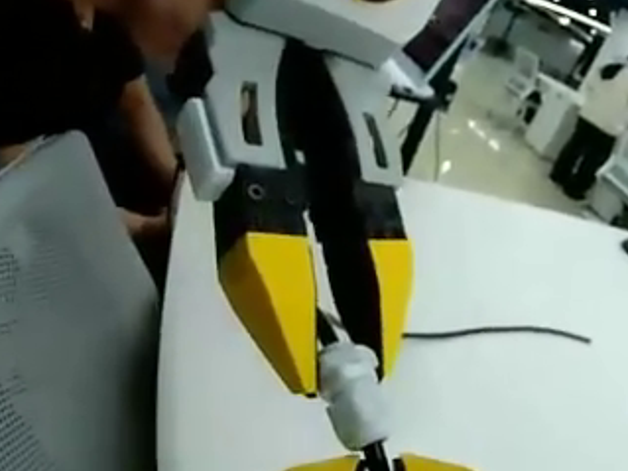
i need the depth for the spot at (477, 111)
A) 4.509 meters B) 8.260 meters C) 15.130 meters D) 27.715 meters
A)
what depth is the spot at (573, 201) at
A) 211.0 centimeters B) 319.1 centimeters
B)
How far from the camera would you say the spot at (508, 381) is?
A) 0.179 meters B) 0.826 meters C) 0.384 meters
C)
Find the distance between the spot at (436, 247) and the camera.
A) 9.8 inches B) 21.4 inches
B)
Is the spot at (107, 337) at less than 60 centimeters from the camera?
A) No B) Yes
B)
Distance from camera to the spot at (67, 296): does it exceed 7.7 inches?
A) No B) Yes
B)
